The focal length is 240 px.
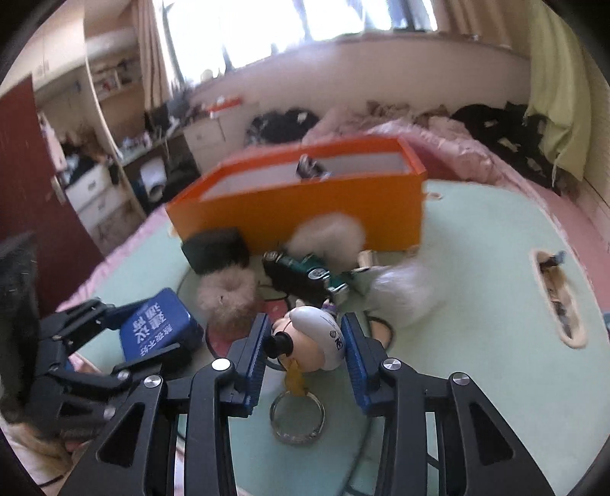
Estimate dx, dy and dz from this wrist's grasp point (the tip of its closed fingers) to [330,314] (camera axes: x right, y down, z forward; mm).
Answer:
(11, -11, -16)

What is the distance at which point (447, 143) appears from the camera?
0.51 meters

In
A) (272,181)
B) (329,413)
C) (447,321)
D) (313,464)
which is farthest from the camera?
(272,181)

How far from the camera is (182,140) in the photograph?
4.630 feet

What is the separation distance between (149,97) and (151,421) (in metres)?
2.12

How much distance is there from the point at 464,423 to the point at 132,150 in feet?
6.90

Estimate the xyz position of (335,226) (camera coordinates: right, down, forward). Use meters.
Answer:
(0.020, -0.024, 0.156)

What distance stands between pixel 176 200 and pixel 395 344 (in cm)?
24.2

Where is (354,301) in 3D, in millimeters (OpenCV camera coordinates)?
(34, 28, 159)

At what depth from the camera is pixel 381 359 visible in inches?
3.13

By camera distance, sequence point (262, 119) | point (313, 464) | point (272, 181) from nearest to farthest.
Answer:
point (313, 464) < point (272, 181) < point (262, 119)

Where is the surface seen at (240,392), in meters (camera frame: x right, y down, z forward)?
(-0.021, 0.043, 0.068)

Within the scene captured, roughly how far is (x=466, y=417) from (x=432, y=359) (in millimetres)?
72

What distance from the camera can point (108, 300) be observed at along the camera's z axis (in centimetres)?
23.0

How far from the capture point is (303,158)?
0.24 metres

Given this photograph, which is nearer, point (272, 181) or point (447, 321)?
point (447, 321)

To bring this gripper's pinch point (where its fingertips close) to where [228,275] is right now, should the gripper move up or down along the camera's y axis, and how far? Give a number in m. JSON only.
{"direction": "up", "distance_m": 0.027}

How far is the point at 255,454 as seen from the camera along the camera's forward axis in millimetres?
91

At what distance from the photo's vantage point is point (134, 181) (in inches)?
55.63

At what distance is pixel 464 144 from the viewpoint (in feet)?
1.70

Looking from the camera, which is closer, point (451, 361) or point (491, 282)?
point (451, 361)

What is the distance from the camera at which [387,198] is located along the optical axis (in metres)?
0.16

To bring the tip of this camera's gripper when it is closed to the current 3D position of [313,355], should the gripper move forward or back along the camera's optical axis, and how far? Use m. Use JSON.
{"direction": "back", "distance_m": 0.025}

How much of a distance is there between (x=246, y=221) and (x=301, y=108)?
4.478ft

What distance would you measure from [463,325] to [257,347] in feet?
0.41

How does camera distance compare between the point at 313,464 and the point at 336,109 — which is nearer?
the point at 313,464

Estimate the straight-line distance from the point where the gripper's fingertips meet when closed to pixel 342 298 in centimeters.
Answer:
3.0
